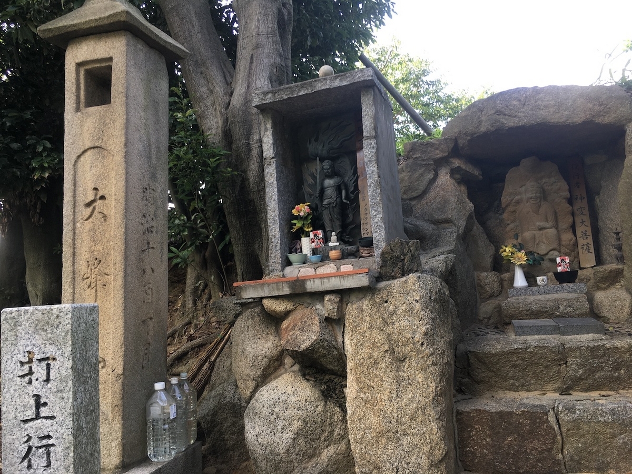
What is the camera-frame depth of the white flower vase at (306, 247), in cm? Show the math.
Edges: (305, 237), (307, 255)
True size parallel to the image plane ≈ 18.8 cm
Apparent size = √((307 − 305)² + (255 − 237)²) = 18 px
Focal length ≈ 480 px
Distance from the camera = focal length × true size / apparent size = 480 × 18.8 / 18 = 501.3 cm
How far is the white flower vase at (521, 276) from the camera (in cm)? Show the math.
Edges: (520, 265), (520, 288)
True size parallel to the image plane ≈ 26.7 cm
Apparent size = 288 − 265 = 23 px
Distance from the camera = focal length × true size / apparent size = 480 × 26.7 / 23 = 557.2 cm
